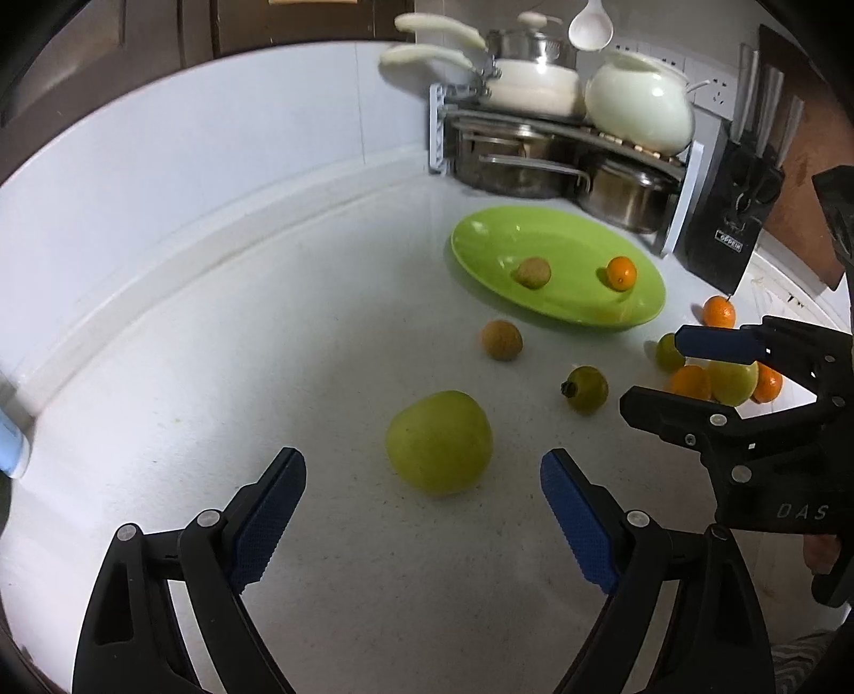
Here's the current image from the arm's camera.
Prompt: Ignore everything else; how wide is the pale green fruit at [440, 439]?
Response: It measures about 0.047 metres.

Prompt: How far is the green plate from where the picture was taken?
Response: Approximately 0.316 metres.

